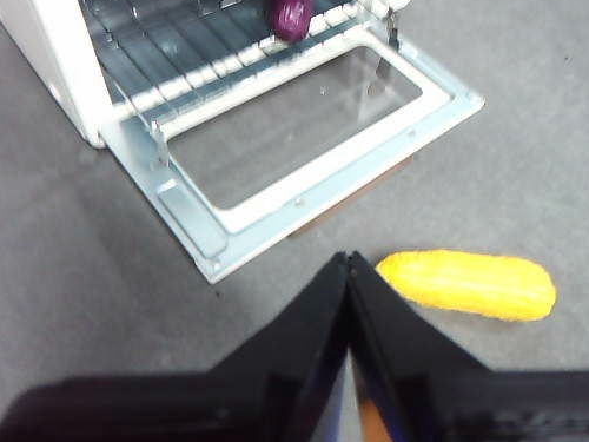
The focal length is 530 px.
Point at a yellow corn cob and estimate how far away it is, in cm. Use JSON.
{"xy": [507, 288], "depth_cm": 39.0}
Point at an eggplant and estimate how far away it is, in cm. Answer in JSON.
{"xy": [289, 19], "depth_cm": 48.2}
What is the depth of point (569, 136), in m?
0.542
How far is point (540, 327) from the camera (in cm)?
41.8
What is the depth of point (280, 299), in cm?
40.4
